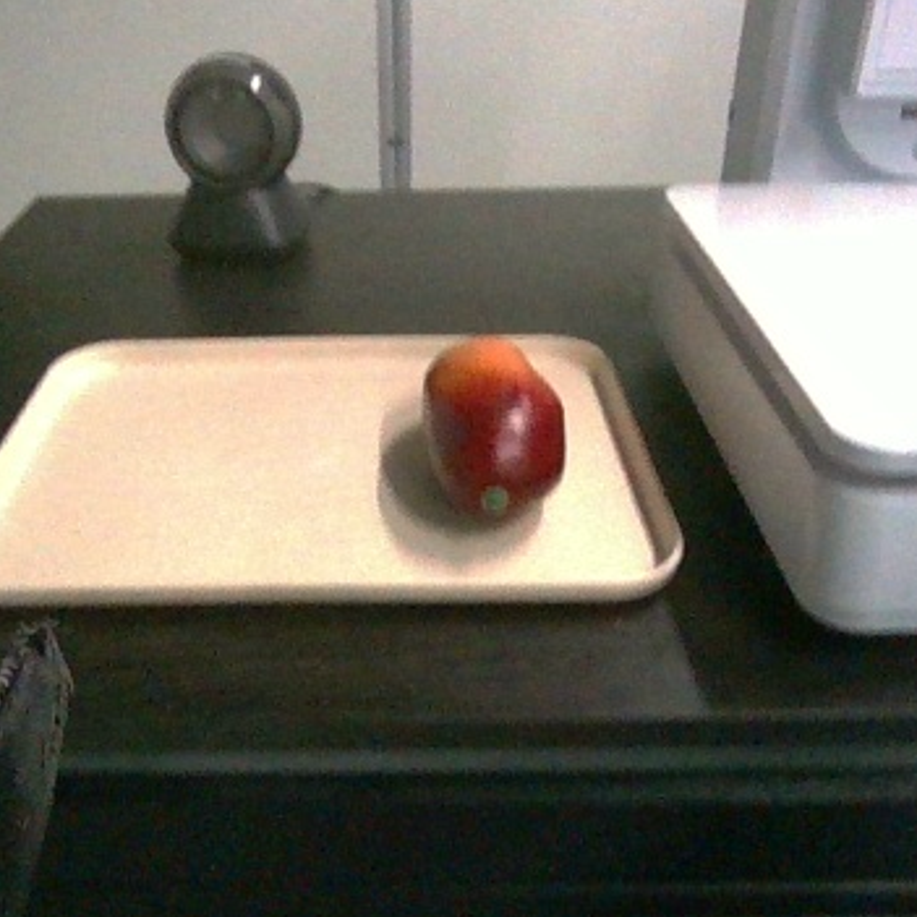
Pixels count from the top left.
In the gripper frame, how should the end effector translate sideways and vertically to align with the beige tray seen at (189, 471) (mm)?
103 millimetres left, 195 millimetres down
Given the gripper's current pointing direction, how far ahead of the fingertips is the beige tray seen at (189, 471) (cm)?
approximately 34.1 centimetres
